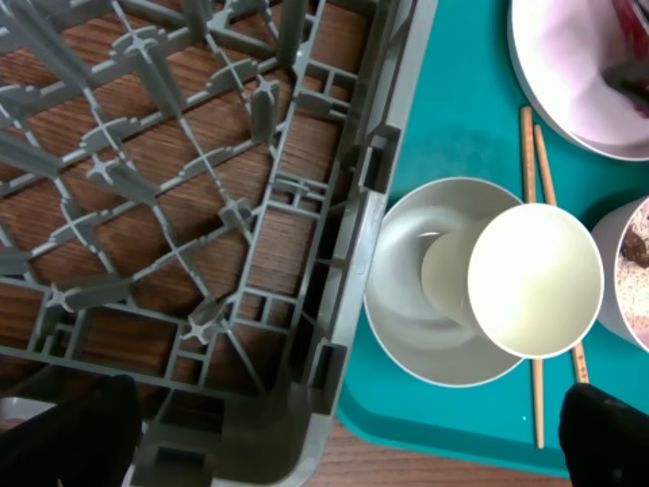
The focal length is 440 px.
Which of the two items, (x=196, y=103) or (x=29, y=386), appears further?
(x=196, y=103)

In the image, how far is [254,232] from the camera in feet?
0.854

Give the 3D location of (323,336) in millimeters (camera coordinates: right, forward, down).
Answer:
(0, 188, 40)

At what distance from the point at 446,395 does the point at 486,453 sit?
4.6 cm

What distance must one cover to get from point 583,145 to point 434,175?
110 millimetres

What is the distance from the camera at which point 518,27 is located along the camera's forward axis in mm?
289

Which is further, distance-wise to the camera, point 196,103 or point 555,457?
point 555,457

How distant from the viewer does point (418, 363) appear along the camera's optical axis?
267mm

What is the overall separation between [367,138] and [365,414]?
0.575 ft

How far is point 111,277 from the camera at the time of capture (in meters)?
0.239

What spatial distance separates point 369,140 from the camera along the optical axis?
0.674 feet

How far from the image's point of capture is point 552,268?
0.721ft

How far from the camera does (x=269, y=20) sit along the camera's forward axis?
0.898 ft

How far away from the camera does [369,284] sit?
277 mm

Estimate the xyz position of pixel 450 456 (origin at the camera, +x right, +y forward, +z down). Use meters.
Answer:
(0.082, 0.278, 0.138)

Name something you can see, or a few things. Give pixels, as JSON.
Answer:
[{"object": "rack", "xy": [326, 272]}]

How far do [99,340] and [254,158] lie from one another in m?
0.139
